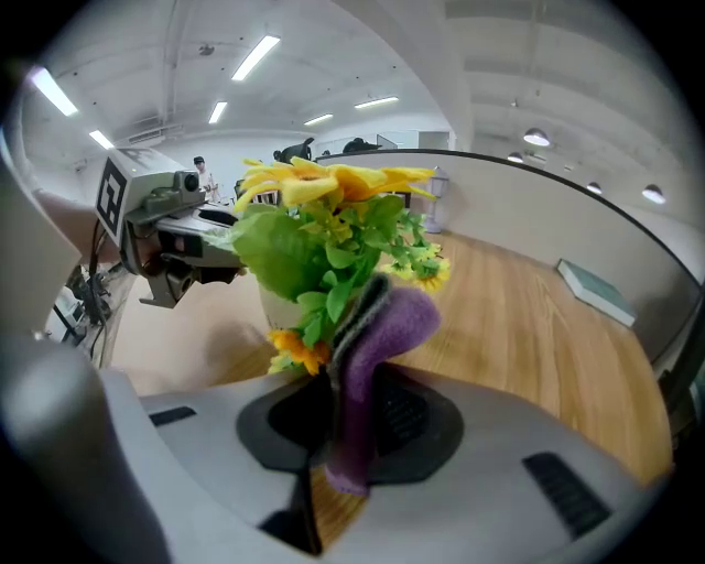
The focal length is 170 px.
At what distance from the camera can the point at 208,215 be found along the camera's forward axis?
13.2 centimetres

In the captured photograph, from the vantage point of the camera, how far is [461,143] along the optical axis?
313.6 centimetres

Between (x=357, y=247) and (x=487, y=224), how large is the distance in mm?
528

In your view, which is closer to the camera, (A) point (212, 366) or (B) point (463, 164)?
(A) point (212, 366)

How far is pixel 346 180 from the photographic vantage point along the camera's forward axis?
0.08 m

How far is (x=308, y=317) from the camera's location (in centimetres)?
9.1

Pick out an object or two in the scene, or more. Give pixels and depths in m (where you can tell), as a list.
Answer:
- pale pot (274,301)
- cloth (368,340): 0.085 m

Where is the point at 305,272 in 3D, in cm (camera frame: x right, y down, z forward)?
(-2.6, -0.3, 9.3)

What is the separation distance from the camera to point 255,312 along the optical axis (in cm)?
20.1

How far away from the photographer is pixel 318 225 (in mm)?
85

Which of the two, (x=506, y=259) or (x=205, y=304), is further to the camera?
(x=506, y=259)

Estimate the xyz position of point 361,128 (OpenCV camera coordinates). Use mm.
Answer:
(305, -4559, 4008)

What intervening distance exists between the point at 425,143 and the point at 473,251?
15.990ft

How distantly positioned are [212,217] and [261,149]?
20.125 ft

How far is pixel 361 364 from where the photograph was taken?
0.08 meters

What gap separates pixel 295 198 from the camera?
68 mm

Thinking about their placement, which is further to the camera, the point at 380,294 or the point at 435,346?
the point at 435,346
